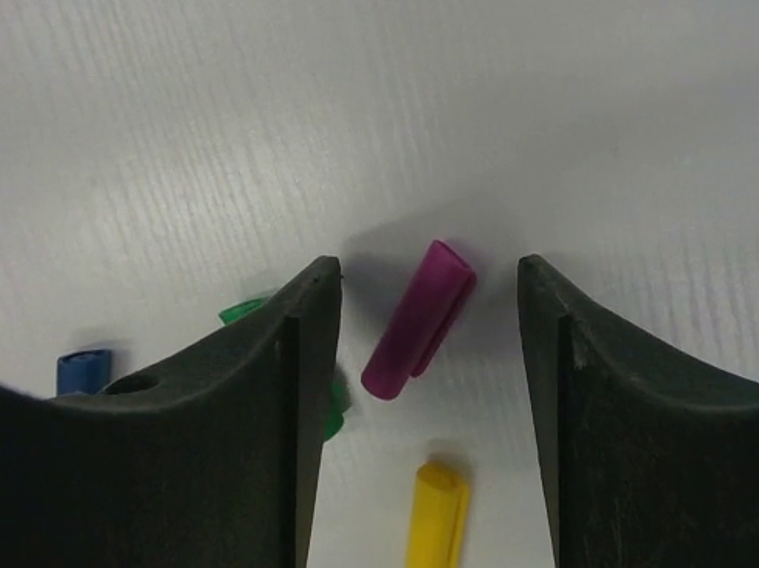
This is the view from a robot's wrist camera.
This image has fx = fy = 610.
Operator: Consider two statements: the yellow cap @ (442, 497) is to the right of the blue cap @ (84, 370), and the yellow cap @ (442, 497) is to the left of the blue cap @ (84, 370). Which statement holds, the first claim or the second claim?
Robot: The first claim
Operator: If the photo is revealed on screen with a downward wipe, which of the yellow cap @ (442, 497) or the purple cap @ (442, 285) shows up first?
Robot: The purple cap
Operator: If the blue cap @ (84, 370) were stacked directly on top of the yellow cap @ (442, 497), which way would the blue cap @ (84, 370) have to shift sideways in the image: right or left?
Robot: Right
